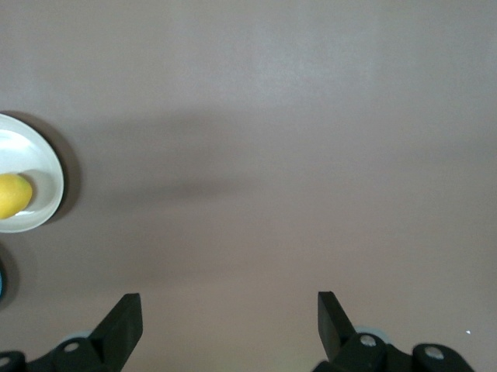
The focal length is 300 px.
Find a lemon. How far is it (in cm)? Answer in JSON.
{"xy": [12, 196], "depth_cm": 46.4}
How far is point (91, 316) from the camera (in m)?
0.594
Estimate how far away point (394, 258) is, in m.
0.592
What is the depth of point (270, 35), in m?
0.465
